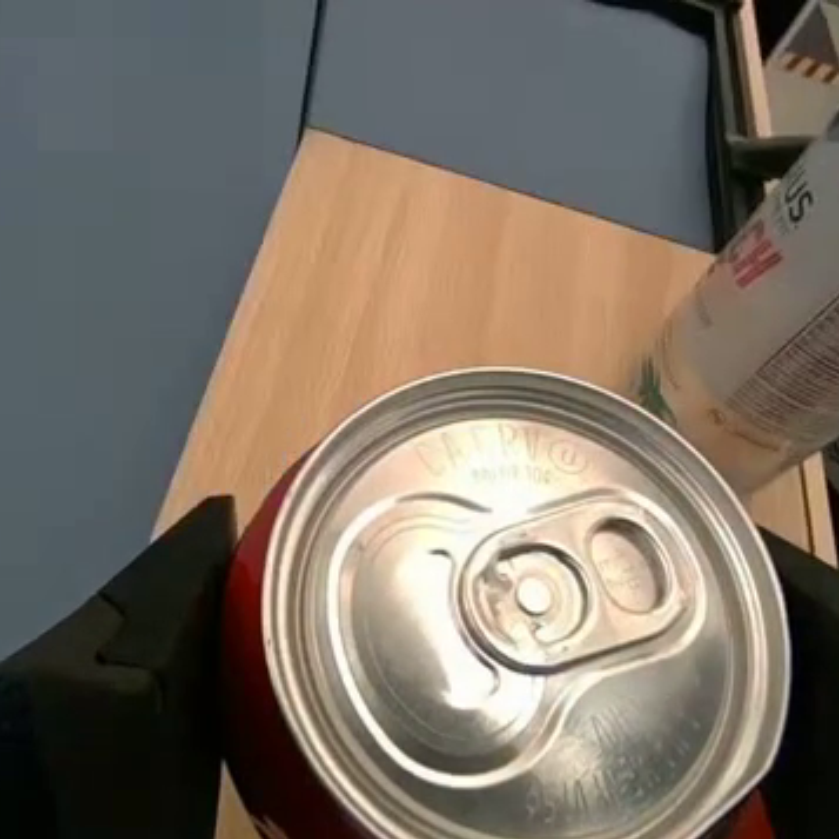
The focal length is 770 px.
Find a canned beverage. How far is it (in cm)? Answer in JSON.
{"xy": [504, 642], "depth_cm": 7.2}
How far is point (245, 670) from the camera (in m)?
0.072
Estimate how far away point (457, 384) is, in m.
0.085
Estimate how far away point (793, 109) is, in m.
2.130
